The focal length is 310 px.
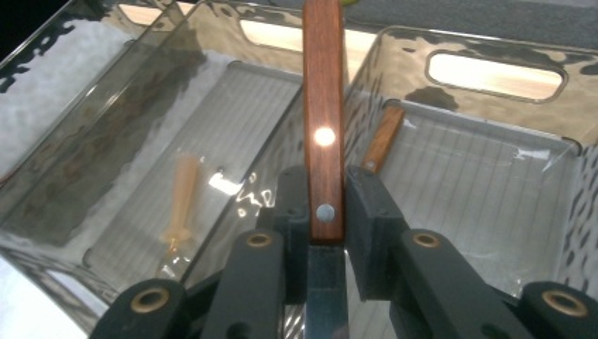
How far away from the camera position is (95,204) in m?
0.277

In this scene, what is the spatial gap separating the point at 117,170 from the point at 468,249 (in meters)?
0.300

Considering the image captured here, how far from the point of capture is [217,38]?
323mm

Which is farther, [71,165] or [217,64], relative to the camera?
[217,64]

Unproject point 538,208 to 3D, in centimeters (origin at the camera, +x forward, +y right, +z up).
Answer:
(21.2, 16.7, -2.7)

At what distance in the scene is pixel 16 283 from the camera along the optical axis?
27.8 cm

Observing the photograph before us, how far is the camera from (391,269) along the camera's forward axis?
0.072m

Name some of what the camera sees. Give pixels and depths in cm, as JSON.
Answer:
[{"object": "knife", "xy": [322, 134], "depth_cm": 8.9}]

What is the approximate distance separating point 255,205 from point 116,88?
0.183 meters

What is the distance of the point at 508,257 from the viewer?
0.663ft

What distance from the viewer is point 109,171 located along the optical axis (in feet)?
0.917

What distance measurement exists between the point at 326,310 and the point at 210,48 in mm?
309

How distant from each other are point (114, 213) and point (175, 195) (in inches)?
2.94

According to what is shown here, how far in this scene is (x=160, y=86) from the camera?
0.293 metres

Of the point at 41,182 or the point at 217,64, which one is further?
the point at 217,64

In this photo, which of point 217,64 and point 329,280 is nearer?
point 329,280

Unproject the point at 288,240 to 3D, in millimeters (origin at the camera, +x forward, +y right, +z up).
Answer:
(71, -2, -16)

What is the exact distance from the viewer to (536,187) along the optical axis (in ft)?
0.719
